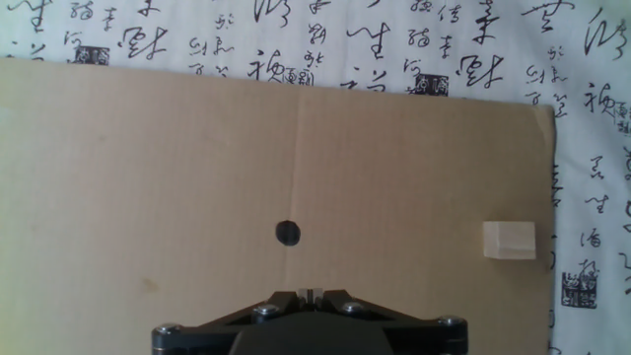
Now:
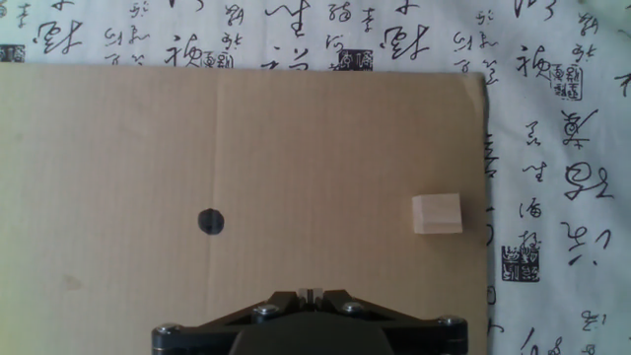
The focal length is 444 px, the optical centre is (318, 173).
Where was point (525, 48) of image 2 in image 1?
[592, 85]
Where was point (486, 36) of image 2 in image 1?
[557, 71]
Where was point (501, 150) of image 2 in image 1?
[565, 180]
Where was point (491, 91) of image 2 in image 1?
[559, 123]
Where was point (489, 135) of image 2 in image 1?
[555, 166]
